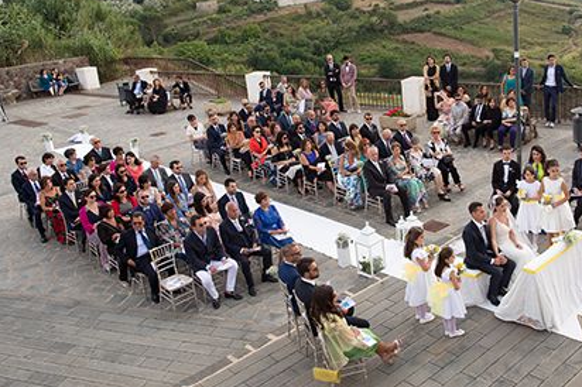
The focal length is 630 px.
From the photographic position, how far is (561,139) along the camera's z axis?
1387 centimetres

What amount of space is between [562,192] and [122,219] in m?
6.76

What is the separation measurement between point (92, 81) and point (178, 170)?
703 inches

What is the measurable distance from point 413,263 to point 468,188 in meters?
4.78

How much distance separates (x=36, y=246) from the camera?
11.9 metres

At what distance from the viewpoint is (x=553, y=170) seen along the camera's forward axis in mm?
8753

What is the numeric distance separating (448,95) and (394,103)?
294cm

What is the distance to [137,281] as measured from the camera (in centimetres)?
986

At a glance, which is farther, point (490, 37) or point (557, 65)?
point (490, 37)

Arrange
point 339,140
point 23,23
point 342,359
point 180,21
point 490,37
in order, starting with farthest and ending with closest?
1. point 180,21
2. point 490,37
3. point 23,23
4. point 339,140
5. point 342,359

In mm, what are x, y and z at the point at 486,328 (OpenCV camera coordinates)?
(2333, 1601, 7378)

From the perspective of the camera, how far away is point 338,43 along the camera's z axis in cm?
5090

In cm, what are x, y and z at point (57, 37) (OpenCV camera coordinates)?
(-1220, -829, 3423)

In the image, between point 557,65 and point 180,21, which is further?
point 180,21

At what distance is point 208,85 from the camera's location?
2431 centimetres

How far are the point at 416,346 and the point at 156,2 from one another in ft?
220

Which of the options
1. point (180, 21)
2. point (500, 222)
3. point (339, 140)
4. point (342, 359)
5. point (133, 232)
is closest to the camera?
point (342, 359)

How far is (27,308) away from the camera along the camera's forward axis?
31.6ft

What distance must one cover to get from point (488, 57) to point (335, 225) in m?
41.1

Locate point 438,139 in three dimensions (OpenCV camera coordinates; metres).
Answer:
(2.79, -1.03, 11.59)

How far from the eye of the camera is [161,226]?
33.4 feet

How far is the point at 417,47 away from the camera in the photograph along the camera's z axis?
50.3 meters

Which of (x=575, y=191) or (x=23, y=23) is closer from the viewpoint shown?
(x=575, y=191)
